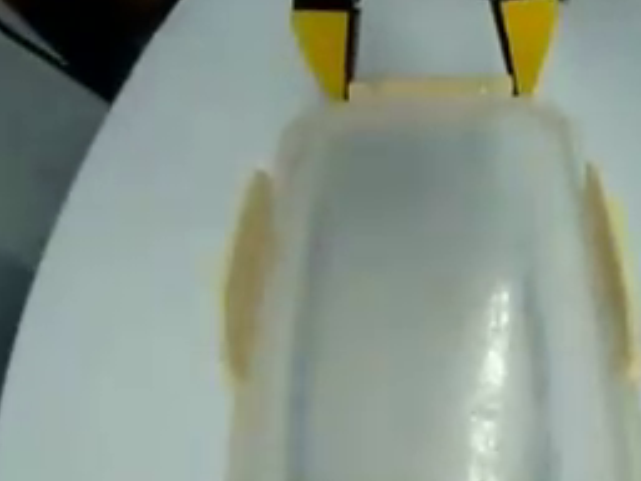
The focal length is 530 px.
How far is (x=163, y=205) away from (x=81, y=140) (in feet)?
0.372

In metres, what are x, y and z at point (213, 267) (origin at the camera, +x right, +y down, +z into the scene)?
(-0.055, 0.012, 0.268)

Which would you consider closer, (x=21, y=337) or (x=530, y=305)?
(x=530, y=305)

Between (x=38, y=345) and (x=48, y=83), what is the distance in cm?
19.5

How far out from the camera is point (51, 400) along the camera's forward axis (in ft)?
0.790

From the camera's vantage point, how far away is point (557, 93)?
0.317 meters

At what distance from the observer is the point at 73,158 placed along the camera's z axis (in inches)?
13.59

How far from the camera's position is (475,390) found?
0.163 metres

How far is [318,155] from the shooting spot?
226mm

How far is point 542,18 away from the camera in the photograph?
16.8 cm

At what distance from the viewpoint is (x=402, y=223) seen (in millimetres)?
203

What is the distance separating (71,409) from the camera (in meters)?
0.236

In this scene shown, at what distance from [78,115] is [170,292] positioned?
0.185 metres

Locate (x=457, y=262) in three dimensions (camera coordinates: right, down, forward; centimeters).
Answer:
(5.0, 0.8, 19.0)

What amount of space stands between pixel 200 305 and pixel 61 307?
89mm

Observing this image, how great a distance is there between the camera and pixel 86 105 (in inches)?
14.16

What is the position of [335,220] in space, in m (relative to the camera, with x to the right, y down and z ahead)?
(0.006, -0.008, 0.208)

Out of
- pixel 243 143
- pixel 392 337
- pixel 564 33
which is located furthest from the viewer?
pixel 564 33

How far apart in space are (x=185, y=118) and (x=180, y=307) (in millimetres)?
142

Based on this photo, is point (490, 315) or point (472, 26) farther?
point (472, 26)

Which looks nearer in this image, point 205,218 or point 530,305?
point 530,305

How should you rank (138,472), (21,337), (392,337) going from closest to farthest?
(392,337) < (138,472) < (21,337)

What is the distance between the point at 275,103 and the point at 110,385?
19.5cm
